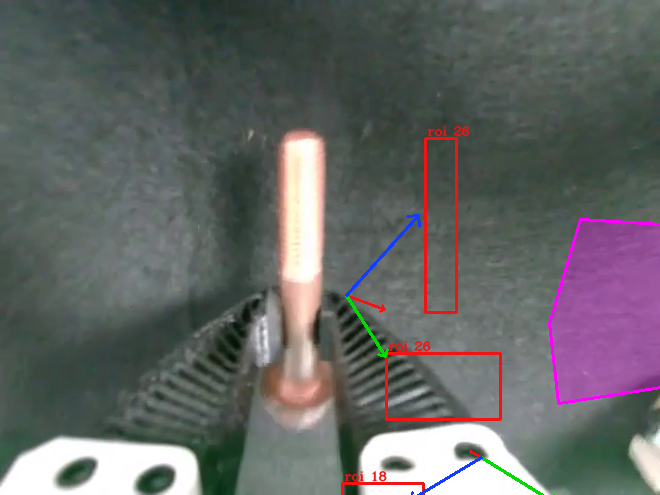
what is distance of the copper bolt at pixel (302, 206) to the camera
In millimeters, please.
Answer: 105
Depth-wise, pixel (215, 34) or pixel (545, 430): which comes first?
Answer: pixel (215, 34)
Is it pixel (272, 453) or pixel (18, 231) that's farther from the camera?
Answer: pixel (272, 453)
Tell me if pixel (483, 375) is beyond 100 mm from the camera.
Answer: Yes.
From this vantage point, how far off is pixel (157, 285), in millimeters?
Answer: 132
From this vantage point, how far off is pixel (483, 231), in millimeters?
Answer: 139
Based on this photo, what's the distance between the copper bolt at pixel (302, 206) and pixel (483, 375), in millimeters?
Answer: 105
